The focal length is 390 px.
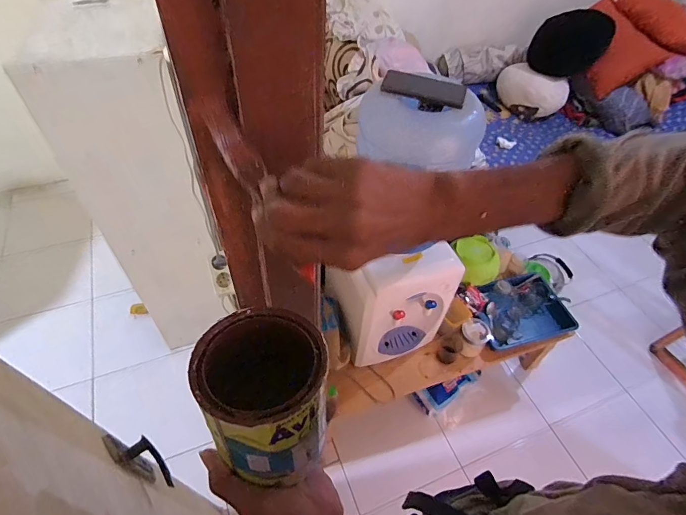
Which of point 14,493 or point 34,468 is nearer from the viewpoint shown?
point 14,493

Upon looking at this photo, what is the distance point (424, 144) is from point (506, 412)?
125.3cm

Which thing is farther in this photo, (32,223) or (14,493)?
(32,223)

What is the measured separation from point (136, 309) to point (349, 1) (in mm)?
1783

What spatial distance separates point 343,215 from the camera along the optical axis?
249mm

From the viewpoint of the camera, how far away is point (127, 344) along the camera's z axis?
1.68 m

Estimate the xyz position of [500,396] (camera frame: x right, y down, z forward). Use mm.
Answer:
(645, 568, 1607)

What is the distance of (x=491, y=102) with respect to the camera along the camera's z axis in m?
2.59

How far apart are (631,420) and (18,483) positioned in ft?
6.92

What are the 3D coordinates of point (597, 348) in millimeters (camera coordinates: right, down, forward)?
(1173, 419, 1813)

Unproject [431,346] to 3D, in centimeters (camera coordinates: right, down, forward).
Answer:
(30.2, 30.3, 133.6)

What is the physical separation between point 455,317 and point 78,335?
159.4 centimetres

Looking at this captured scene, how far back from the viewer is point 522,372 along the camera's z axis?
1723mm

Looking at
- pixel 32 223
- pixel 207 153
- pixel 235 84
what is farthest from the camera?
pixel 32 223

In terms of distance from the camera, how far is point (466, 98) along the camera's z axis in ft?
2.58

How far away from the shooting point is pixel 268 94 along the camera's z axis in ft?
1.02

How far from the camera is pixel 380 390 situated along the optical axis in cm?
128.4

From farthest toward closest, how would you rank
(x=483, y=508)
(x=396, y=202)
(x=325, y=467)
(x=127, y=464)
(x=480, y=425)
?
(x=480, y=425)
(x=325, y=467)
(x=127, y=464)
(x=483, y=508)
(x=396, y=202)

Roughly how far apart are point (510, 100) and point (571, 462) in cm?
208.5

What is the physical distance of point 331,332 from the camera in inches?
45.78

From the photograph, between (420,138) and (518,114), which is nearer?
(420,138)

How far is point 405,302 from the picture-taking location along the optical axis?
3.790 ft

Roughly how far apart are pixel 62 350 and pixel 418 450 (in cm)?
152.7
